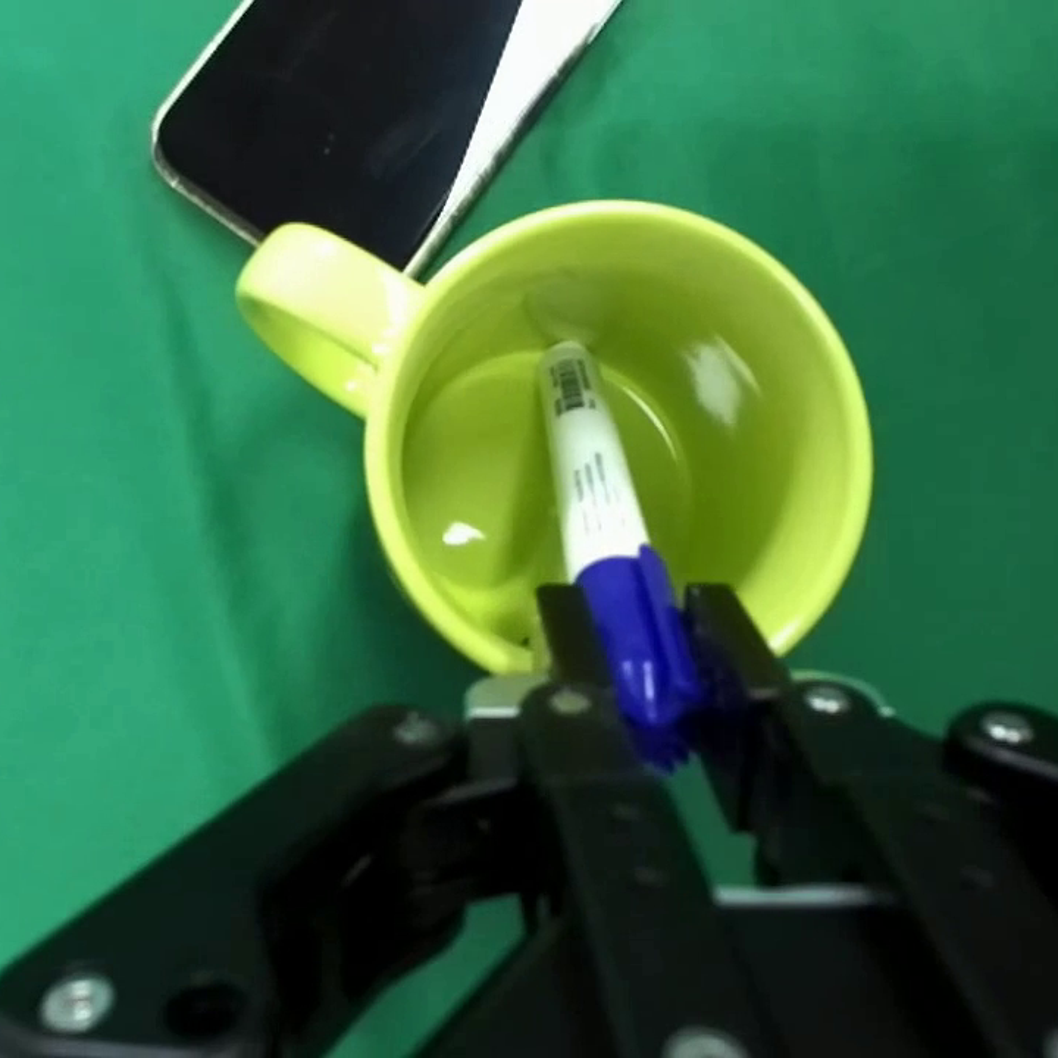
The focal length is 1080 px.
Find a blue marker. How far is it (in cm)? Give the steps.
Position in the image: (614, 567)
Edge pixels: (568, 569), (648, 542)
Apparent size = sqrt((648 - 568)**2 + (569 - 542)**2) = 84 px
Real size ~ 1.4 cm
Distance from the camera = focal length * real size / apparent size = 1080 * 1.4 / 84 = 18.0 cm
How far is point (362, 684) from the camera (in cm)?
26.7
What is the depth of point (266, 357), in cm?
26.9
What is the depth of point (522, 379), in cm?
25.7
